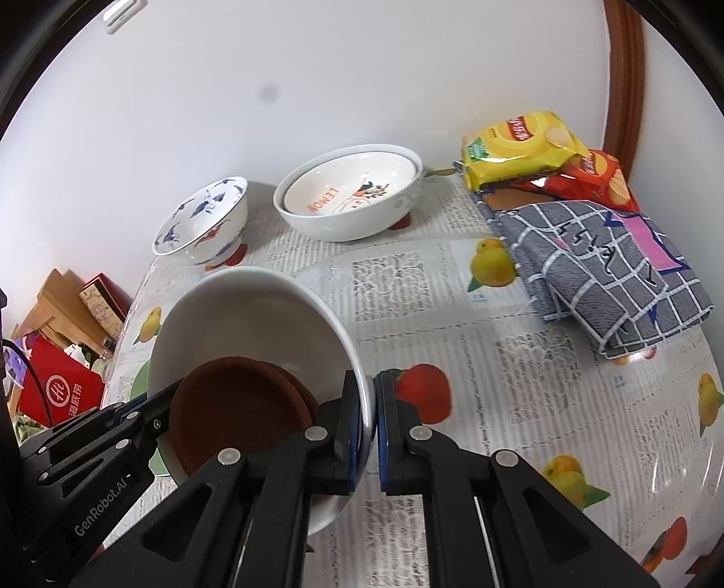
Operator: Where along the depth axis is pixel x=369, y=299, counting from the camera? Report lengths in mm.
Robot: roughly 283 millimeters
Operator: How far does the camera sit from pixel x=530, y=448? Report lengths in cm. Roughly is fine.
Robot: roughly 17 centimeters
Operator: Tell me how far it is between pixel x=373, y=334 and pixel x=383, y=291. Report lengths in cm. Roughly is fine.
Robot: roughly 5 centimeters
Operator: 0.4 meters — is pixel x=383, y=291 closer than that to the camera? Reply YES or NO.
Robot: YES
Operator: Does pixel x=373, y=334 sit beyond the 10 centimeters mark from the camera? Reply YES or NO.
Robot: YES
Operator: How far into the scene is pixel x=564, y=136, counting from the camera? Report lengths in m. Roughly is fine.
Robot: roughly 0.24 meters
